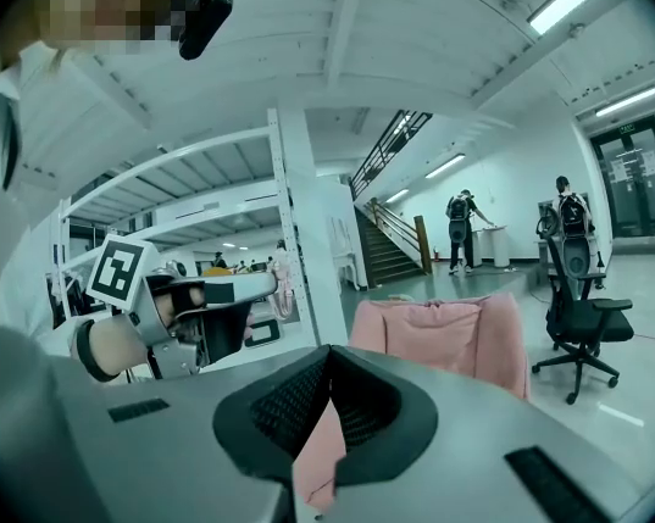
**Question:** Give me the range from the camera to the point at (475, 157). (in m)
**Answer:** ~2.807 m.

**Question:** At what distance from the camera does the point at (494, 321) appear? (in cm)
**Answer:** ~45.6 cm.

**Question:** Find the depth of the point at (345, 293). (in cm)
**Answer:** ~352.8 cm.

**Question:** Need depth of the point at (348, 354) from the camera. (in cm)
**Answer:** ~9.6 cm.

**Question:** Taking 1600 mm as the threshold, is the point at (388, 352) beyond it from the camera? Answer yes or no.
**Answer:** No.

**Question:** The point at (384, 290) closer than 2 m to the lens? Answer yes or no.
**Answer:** No.

